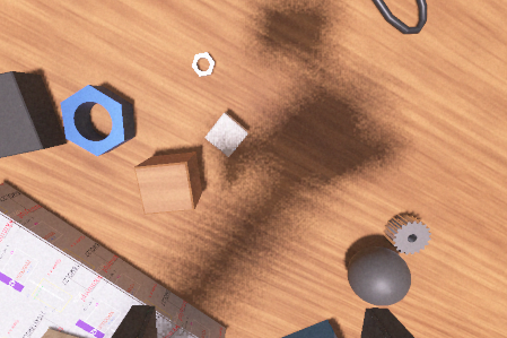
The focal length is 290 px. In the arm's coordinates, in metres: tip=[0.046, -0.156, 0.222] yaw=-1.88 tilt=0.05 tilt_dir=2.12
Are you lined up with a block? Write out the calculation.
Block: at (226, 135)
Where the gripper would land: (249, 197)
Error right in the image ≈ -0.018 m
Error up in the image ≈ 0.049 m
Image right, in the arm's axes = (cos(yaw), sin(yaw)) = (cos(-1.88), sin(-1.88)) = (-0.304, -0.953)
Image up, in the arm's axes = (-sin(yaw), cos(yaw)) = (0.953, -0.304)
Move = error right × image right + error up × image up = -0.018 × (-0.304, -0.953) + 0.049 × (0.953, -0.304) = (0.052, 0.002) m
Target = tip + move = (0.046, -0.156) + (0.052, 0.002) = (0.098, -0.154) m
Length of the move = √(0.052² + 0.002²) = 0.052 m
Lined up (within 0.02 m)? 0.052 ≥ 0.02, so no
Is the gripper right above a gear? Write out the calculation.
Gear: at (401, 232)
Where the gripper would land: (249, 197)
Error right in the image ≈ 0.110 m
Error up in the image ≈ -0.017 m
Image right, in the arm's axes = (cos(yaw), sin(yaw)) = (cos(-1.88), sin(-1.88)) = (-0.304, -0.953)
Image up, in the arm's axes = (-sin(yaw), cos(yaw)) = (0.953, -0.304)
Move = error right × image right + error up × image up = 0.110 × (-0.304, -0.953) + (-0.017) × (0.953, -0.304) = (-0.050, -0.100) m
Target = tip + move = (0.046, -0.156) + (-0.050, -0.100) = (-0.004, -0.256) m
Length of the move = √((-0.050)² + (-0.100)²) = 0.112 m
Lined up (within 0.02 m)? 0.112 ≥ 0.02, so no
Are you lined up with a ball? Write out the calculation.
Ball: at (378, 276)
Where the gripper would land: (249, 197)
Error right in the image ≈ 0.088 m
Error up in the image ≈ -0.040 m
Image right, in the arm's axes = (cos(yaw), sin(yaw)) = (cos(-1.88), sin(-1.88)) = (-0.304, -0.953)
Image up, in the arm's axes = (-sin(yaw), cos(yaw)) = (0.953, -0.304)
Move = error right × image right + error up × image up = 0.088 × (-0.304, -0.953) + (-0.040) × (0.953, -0.304) = (-0.065, -0.072) m
Target = tip + move = (0.046, -0.156) + (-0.065, -0.072) = (-0.019, -0.228) m
Length of the move = √((-0.065)² + (-0.072)²) = 0.097 m
Lined up (within 0.02 m)? 0.097 ≥ 0.02, so no
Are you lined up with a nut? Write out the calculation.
Nut: at (197, 62)
Where the gripper would land: (249, 197)
Error right in the image ≈ -0.038 m
Error up in the image ≈ 0.093 m
Image right, in the arm's axes = (cos(yaw), sin(yaw)) = (cos(-1.88), sin(-1.88)) = (-0.304, -0.953)
Image up, in the arm's axes = (-sin(yaw), cos(yaw)) = (0.953, -0.304)
Move = error right × image right + error up × image up = -0.038 × (-0.304, -0.953) + 0.093 × (0.953, -0.304) = (0.100, 0.008) m
Target = tip + move = (0.046, -0.156) + (0.100, 0.008) = (0.146, -0.148) m
Length of the move = √(0.100² + 0.008²) = 0.100 m
Lined up (within 0.02 m)? 0.100 ≥ 0.02, so no
